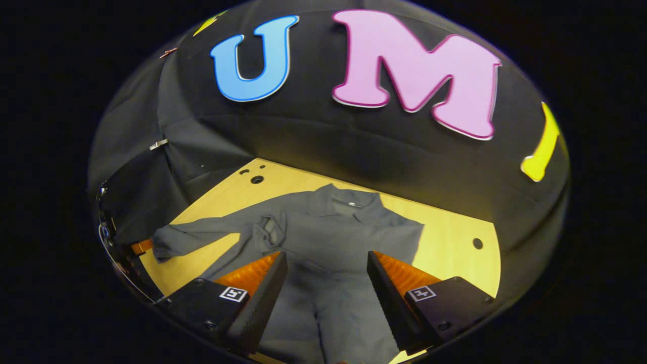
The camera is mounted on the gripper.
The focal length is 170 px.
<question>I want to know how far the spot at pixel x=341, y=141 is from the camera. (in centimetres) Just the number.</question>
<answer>42.1</answer>
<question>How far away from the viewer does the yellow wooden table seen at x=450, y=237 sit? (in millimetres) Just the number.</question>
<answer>372</answer>
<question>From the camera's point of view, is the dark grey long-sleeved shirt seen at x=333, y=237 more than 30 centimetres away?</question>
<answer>yes</answer>
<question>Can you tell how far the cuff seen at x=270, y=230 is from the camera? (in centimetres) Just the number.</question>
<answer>38.1</answer>
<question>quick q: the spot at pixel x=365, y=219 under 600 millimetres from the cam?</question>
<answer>yes</answer>
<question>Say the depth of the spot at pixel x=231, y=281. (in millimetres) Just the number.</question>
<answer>80</answer>
